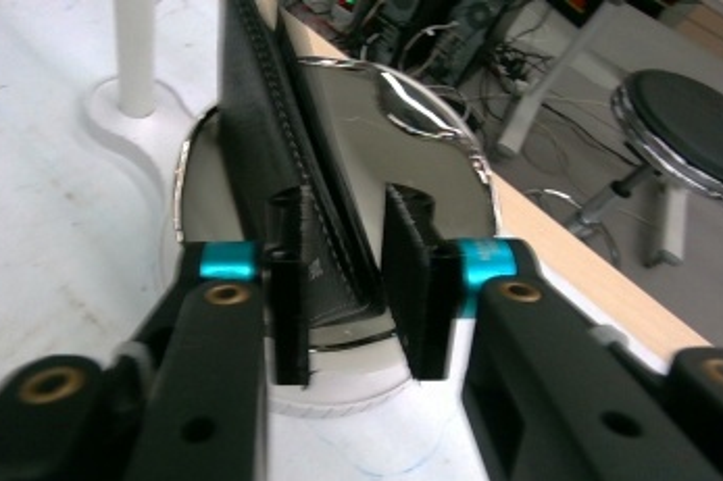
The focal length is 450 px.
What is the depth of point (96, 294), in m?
0.221
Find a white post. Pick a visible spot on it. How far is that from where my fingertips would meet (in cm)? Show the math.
Where the fingertips would meet: at (345, 275), depth ≈ 11.2 cm
White post: at (134, 98), depth ≈ 26.4 cm
Ahead = object depth - fingertip depth = 26.4 - 11.2 = 15.2 cm
Right of the fingertips ≈ -11.1 cm
Down from the fingertips ≈ -9.5 cm
Total distance = sqrt(ahead^2 + right^2 + down^2) = sqrt(15.2^2 + (-11.1)^2 + (-9.5)^2) = 21.1 cm
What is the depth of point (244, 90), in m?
0.148
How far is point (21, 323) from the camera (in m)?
0.204
